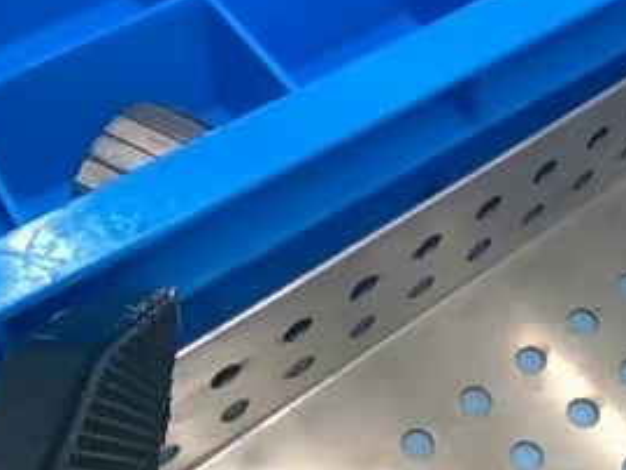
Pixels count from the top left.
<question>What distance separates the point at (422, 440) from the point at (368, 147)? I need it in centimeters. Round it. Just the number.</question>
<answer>6</answer>
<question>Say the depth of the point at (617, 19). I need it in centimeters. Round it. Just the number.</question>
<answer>19</answer>
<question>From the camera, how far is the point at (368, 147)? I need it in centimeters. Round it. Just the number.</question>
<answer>17</answer>
